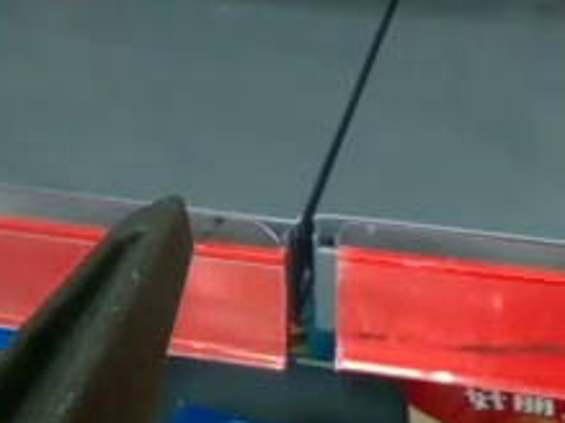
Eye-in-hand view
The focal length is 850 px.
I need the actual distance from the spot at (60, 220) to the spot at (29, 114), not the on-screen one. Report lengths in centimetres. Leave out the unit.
5.0

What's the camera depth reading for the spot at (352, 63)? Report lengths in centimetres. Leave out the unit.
32.4

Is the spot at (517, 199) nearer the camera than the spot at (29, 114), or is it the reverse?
spot at (517, 199)

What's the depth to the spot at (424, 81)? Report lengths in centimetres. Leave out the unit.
31.0

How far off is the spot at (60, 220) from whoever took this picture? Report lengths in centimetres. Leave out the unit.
30.0

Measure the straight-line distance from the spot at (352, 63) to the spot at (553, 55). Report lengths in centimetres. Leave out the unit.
7.6

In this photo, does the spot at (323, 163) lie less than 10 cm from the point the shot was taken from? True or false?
false

